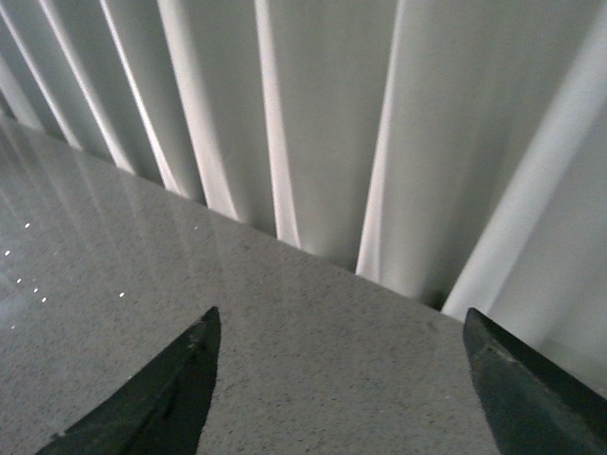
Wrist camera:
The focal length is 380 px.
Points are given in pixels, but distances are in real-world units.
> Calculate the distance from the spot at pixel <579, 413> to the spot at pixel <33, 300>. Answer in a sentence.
It's about 613mm.
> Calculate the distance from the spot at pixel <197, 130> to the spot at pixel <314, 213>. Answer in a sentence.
It's about 201mm.
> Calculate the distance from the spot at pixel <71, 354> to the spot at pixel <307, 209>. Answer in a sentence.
It's about 335mm.
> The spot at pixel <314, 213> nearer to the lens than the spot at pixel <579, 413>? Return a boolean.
false
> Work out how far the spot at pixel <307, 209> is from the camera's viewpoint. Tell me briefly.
Roughly 504mm.
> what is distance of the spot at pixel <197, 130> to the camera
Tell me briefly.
Around 527mm.
